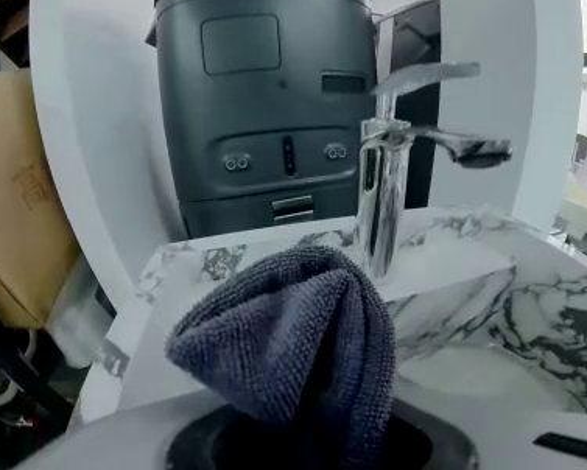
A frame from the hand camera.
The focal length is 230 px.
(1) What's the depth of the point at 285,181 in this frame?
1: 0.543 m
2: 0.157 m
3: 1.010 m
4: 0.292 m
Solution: 1
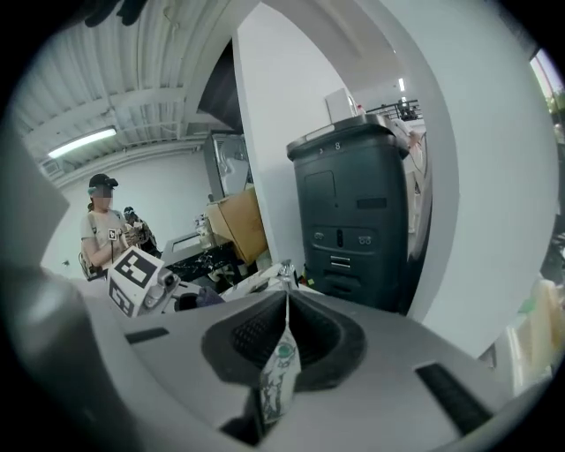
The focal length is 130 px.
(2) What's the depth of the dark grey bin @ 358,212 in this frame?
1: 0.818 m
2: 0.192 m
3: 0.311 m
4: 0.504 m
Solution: 4
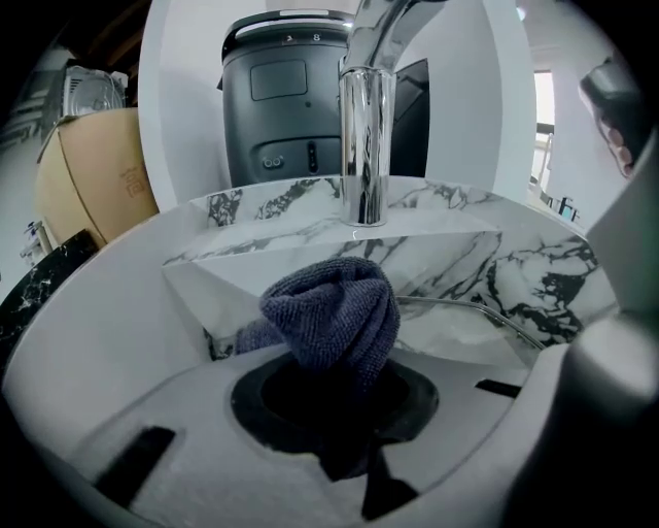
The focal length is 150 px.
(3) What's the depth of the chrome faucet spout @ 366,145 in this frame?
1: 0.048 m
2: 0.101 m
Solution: 2
